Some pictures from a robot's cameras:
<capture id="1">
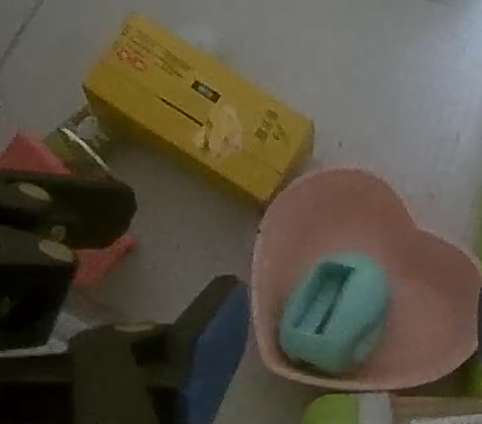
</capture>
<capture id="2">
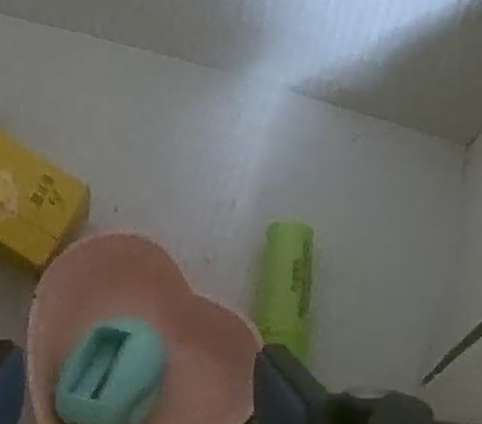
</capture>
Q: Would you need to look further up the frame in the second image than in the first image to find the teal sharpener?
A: no
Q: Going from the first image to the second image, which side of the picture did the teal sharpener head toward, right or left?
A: left
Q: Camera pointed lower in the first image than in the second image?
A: yes
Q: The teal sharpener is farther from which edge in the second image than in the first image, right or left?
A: right
